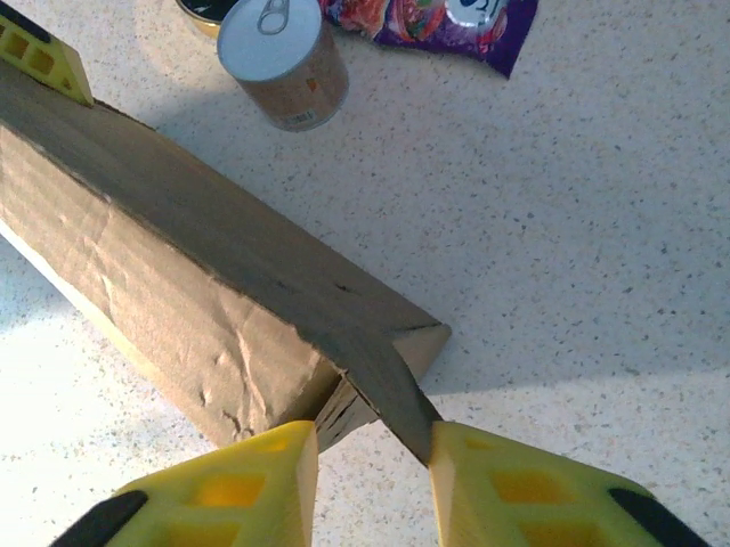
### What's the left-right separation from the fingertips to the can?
2.3 inches left

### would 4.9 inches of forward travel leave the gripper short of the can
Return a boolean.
true

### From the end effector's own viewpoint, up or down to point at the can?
up

